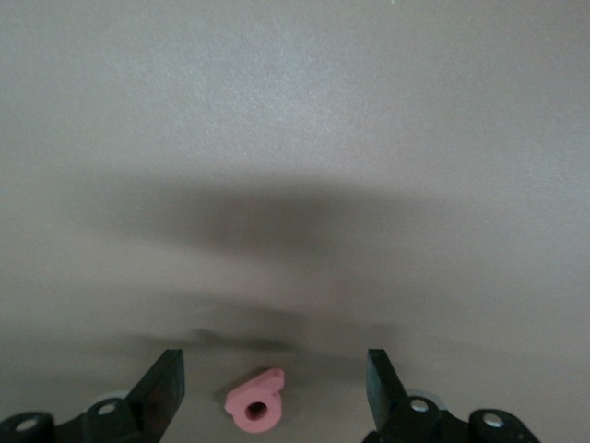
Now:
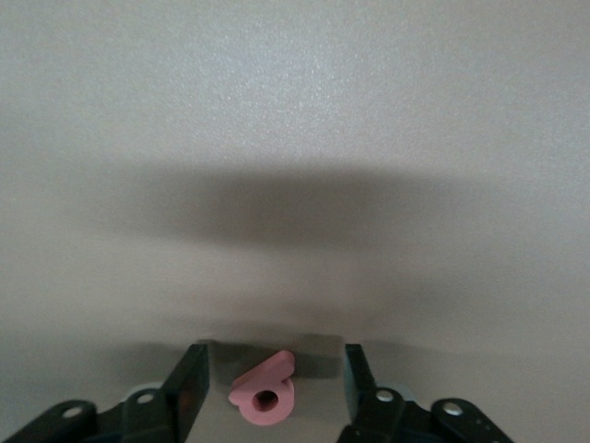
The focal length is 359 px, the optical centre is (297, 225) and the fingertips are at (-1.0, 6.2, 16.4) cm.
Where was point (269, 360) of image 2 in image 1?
[261, 376]
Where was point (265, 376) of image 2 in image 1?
[256, 389]
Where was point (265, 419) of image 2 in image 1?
[256, 427]
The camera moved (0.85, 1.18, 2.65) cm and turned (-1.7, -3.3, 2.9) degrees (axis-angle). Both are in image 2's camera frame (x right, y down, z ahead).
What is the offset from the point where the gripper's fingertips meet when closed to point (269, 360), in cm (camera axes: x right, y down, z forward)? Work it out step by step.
In image 1: (261, 376)
Lens distortion: small
Corrected for the turn = (261, 376) rotated by (1.7, 3.3, -2.9) degrees = (289, 364)
Shift in x = 289 - 269 = 20 px
Pixels from centre = 289 - 297 = -8 px
Depth = (focal length * move right - pixels from centre * move ahead) / shift = (359 * 0.85 - (-8) * 2.65) / 20 = (305.15 - (-21.2)) / 20 = 326.35 / 20 = 16.3 cm
Right of the camera = (x - centre x) * depth / focal length = (269 - 297) * 16.3 / 359 = -1.3 cm
Down from the camera = (y - centre y) * depth / focal length = (360 - 225) * 16.3 / 359 = 6.1 cm
From the fingertips = (right, down, depth) - fingertips = (-1.3, 6.1, 16.3) - (-1.0, 6.2, 16.4) = (-0.3, -0.1, -0.1) cm
Would closing now pinch that exact spot? yes
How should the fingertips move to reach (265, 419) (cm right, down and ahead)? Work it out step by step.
In image 1: (256, 427)
Lens distortion: small
Corrected for the turn = (256, 427) rotated by (1.7, 3.3, -2.9) degrees = (287, 414)
Shift in x = 287 - 265 = 22 px
Pixels from centre = 287 - 297 = -10 px
Depth = (focal length * move right - pixels from centre * move ahead) / shift = (359 * 0.85 - (-10) * 2.65) / 22 = (305.15 - (-26.5)) / 22 = 331.65 / 22 = 15.1 cm
Right of the camera = (x - centre x) * depth / focal length = (265 - 297) * 15.1 / 359 = -1.3 cm
Down from the camera = (y - centre y) * depth / focal length = (419 - 225) * 15.1 / 359 = 8.2 cm
From the fingertips = (right, down, depth) - fingertips = (-1.3, 8.2, 15.1) - (-1.0, 6.2, 16.4) = (-0.3, 2.0, -1.3) cm
Would closing now pinch that exact spot? no
